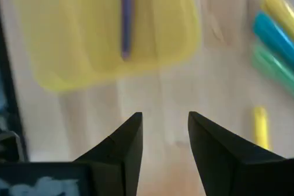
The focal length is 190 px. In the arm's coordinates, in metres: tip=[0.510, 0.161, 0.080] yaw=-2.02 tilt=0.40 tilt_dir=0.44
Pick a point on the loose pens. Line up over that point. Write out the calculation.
Loose pens: pixel (292, 73)
Spot straight below the gripper: (188, 100)
Offset right in the picture ≈ 0.084 m
Offset up in the picture ≈ 0.027 m
Picture right, in the arm's axes = (cos(yaw), sin(yaw)) = (cos(-2.02), sin(-2.02)) = (-0.434, -0.901)
Picture up, in the arm's axes = (-sin(yaw), cos(yaw)) = (0.901, -0.434)
Move = offset right × picture right + offset up × picture up = 0.084 × (-0.434, -0.901) + 0.027 × (0.901, -0.434) = (-0.012, -0.087) m
Goal = tip + move = (0.510, 0.161) + (-0.012, -0.087) = (0.498, 0.074) m
Distance to move = √((-0.012)² + (-0.087)²) = 0.088 m
Lined up to begin with (within 0.02 m)? 0.088 ≥ 0.02, so no
